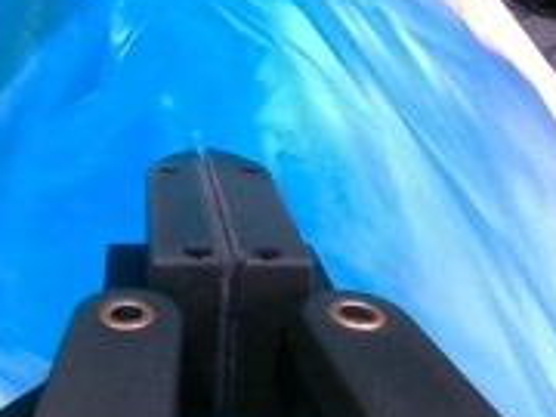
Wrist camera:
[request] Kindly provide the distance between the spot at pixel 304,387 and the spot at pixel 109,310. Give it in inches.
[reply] 0.9 inches.
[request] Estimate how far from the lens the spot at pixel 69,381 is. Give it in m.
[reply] 0.060 metres.
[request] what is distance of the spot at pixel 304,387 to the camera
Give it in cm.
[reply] 7.6 centimetres.
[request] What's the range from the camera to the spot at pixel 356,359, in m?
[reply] 0.068 metres.
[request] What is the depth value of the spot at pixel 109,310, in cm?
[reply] 7.2 centimetres.
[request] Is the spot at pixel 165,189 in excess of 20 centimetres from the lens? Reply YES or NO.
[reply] NO.
